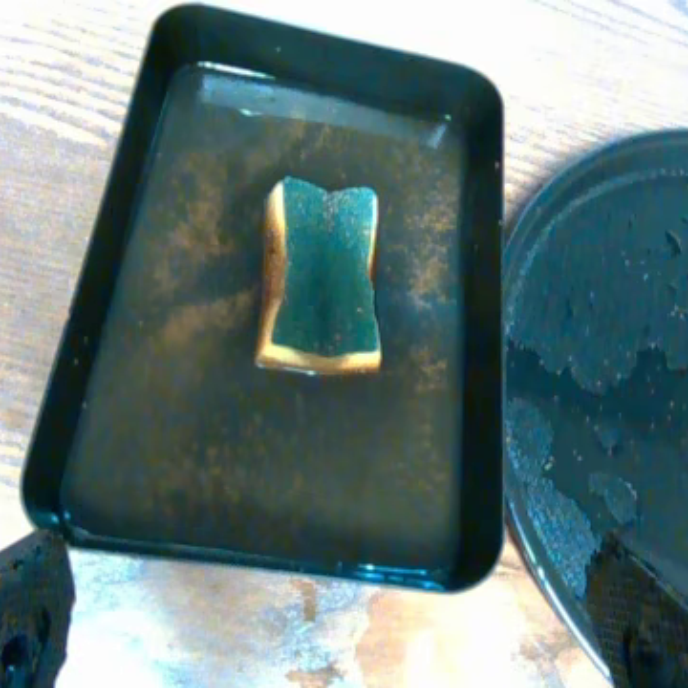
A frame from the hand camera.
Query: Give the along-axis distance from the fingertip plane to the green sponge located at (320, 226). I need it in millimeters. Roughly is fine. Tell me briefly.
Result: About 217 millimetres, forward only.
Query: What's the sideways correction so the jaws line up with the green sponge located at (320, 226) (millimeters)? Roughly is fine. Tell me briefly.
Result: About 6 millimetres left.
